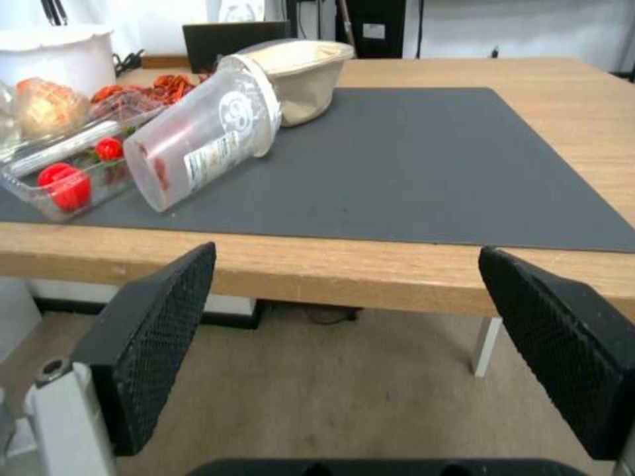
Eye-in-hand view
distance camera the spot at [622, 236]
[mm]
around 229mm
Hey, which is nearer the camera, the spot at [383, 276] or the spot at [279, 202]?
the spot at [383, 276]
the spot at [172, 164] further than 500mm from cam
Yes or no?
no
Estimate the real-world distance between the spot at [279, 202] and the spot at [429, 211]. [mm]
around 133mm
Which lies at the greater depth: the spot at [137, 47] or the spot at [280, 381]?
the spot at [280, 381]
